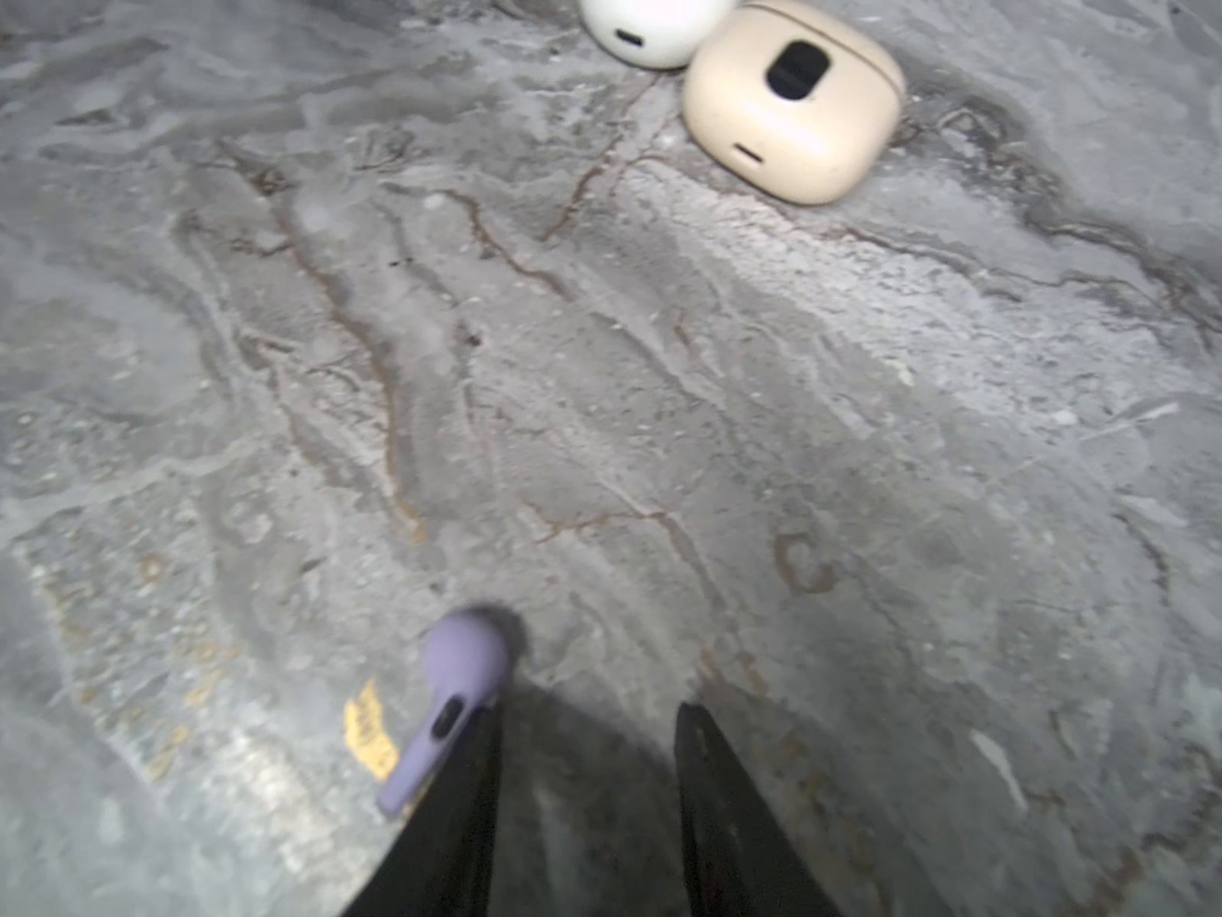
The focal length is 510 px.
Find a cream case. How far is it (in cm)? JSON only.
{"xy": [793, 104], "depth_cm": 12.2}
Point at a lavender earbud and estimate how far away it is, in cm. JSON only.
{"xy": [460, 682], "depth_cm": 9.2}
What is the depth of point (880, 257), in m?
0.138
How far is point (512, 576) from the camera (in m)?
0.108
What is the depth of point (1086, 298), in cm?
13.7
